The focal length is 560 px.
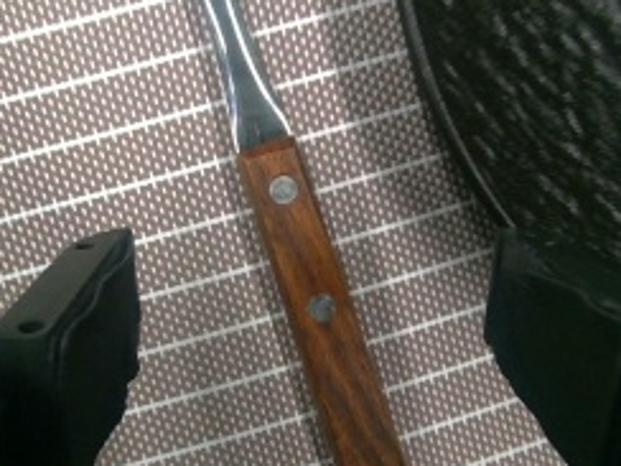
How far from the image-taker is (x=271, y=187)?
122 mm

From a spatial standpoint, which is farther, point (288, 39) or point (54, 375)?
point (288, 39)

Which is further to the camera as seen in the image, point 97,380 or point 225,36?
point 225,36

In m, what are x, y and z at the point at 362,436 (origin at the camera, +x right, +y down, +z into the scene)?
(0.012, 0.048, 0.131)

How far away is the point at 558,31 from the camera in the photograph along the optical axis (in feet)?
0.407

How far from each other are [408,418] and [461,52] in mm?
89

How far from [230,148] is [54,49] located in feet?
0.148

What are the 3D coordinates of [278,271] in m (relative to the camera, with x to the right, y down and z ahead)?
(-0.007, 0.009, 0.125)

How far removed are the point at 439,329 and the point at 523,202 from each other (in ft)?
0.133

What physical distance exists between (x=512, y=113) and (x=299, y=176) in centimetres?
4.7

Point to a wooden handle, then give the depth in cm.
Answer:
(316, 306), 12.7 cm

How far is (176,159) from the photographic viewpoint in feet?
0.417

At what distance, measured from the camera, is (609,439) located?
7.2 centimetres

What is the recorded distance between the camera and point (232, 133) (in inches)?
4.99

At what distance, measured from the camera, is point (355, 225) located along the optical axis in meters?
0.136

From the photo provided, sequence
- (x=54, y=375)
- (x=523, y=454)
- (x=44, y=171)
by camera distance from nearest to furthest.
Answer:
1. (x=54, y=375)
2. (x=44, y=171)
3. (x=523, y=454)

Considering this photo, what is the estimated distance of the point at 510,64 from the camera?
0.392ft

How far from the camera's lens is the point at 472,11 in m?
0.116
